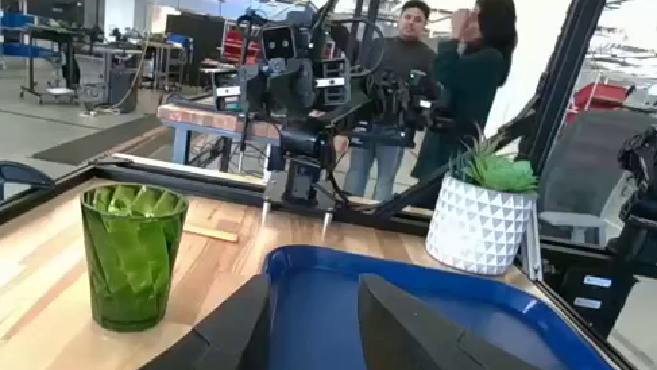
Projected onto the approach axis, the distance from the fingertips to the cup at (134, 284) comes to 23 cm.
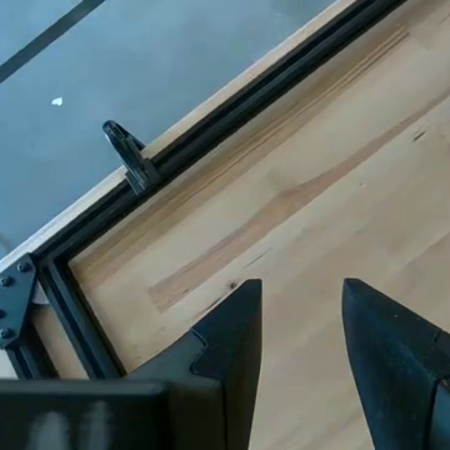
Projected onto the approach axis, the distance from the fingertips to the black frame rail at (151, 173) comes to 25 cm.
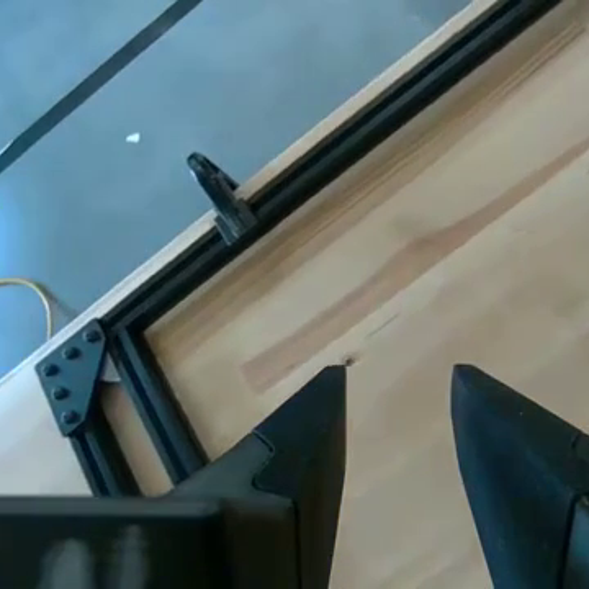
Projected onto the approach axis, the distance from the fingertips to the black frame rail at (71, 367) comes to 24 cm.
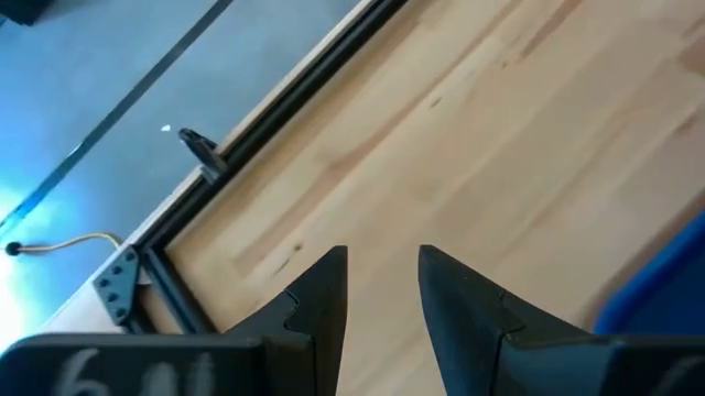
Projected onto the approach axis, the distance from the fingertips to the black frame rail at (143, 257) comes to 24 cm.
